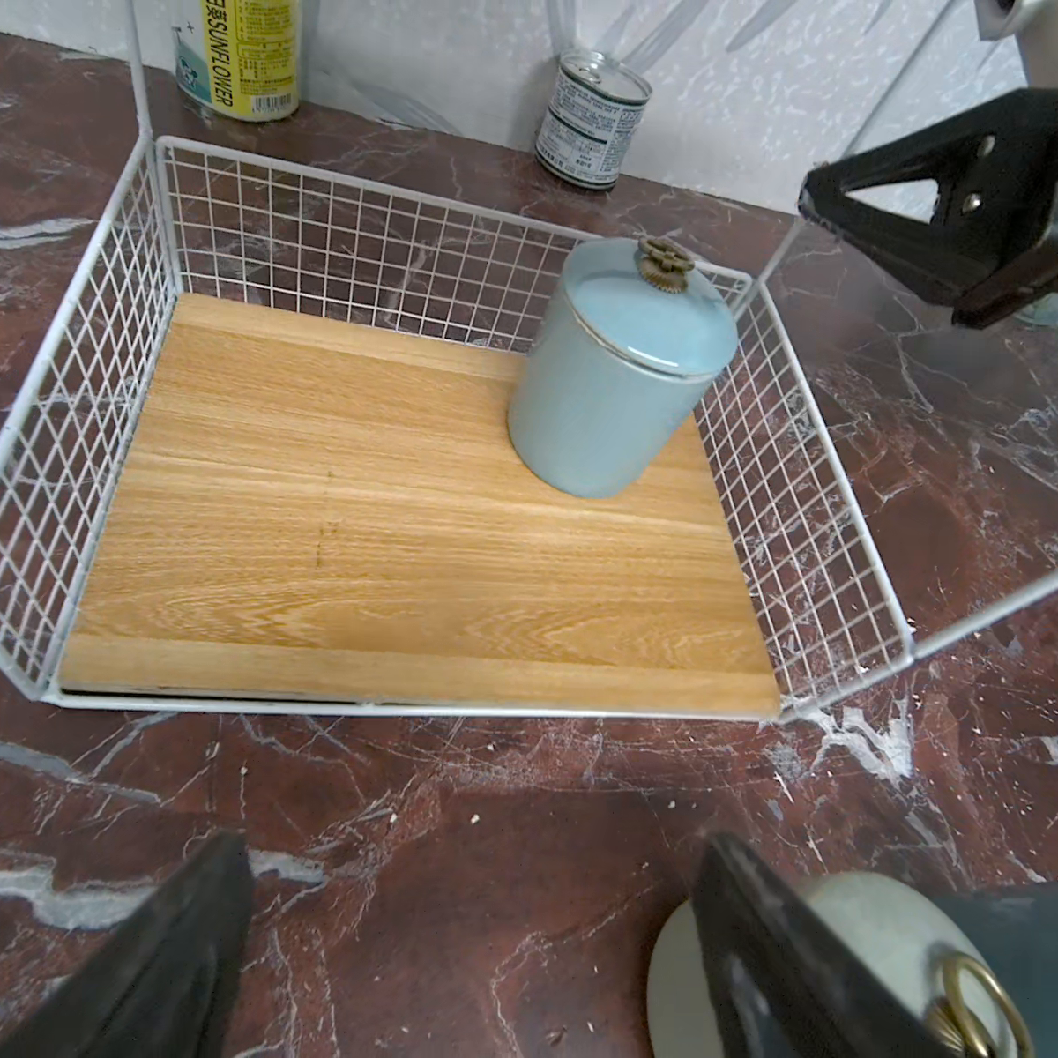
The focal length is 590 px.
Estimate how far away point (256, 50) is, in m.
0.38
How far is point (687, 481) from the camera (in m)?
0.33
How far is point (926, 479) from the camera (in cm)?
40.8
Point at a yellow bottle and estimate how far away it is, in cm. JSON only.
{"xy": [242, 54], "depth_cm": 37.5}
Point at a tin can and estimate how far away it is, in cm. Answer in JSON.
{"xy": [591, 118], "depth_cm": 44.3}
